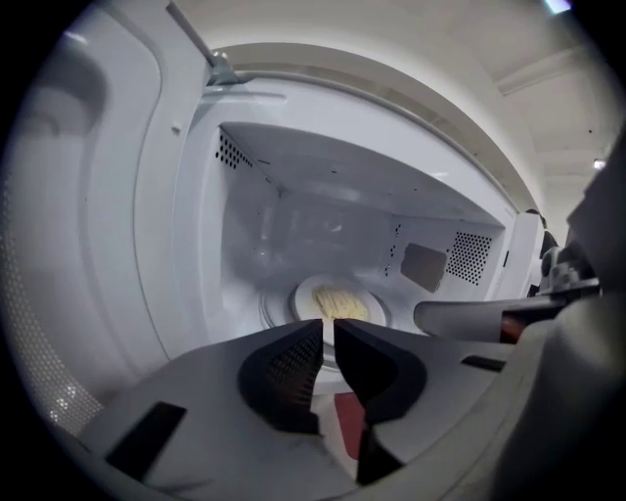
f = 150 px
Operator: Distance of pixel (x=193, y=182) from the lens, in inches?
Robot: 2.1 in
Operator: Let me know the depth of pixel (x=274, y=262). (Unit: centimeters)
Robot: 31.8 cm
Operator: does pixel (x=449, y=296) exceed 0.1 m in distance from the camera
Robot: Yes
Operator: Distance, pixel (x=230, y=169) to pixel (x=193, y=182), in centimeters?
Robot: 3.1 cm
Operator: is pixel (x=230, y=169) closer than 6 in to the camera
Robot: Yes
